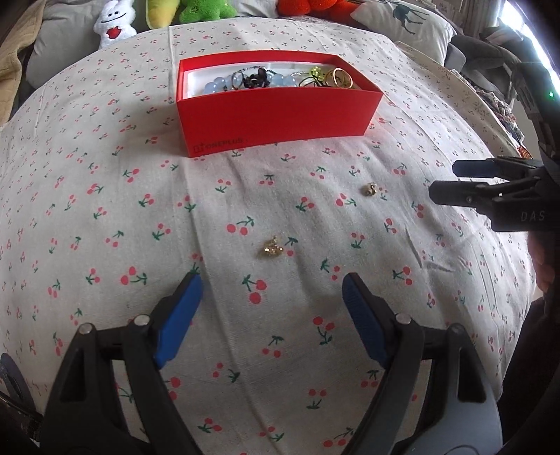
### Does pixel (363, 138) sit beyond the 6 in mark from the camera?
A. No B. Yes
B.

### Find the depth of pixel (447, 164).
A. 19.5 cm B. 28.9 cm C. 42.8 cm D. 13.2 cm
A.

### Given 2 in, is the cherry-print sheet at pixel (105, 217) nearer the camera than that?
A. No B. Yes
A.

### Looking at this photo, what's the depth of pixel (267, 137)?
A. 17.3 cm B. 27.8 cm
A.

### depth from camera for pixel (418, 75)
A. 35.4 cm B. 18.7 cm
A.

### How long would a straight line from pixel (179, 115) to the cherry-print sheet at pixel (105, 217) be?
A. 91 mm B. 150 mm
A.

